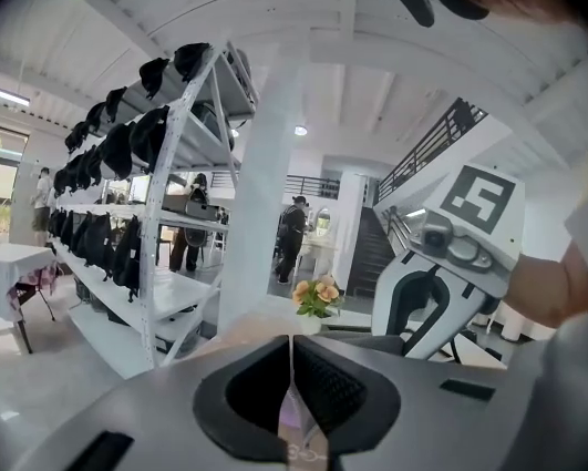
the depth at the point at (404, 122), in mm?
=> 4481 mm
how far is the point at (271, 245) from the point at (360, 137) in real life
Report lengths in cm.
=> 606.1 cm
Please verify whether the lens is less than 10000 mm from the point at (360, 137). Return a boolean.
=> True
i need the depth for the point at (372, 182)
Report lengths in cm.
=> 525.4 cm
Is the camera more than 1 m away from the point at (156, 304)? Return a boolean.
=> False
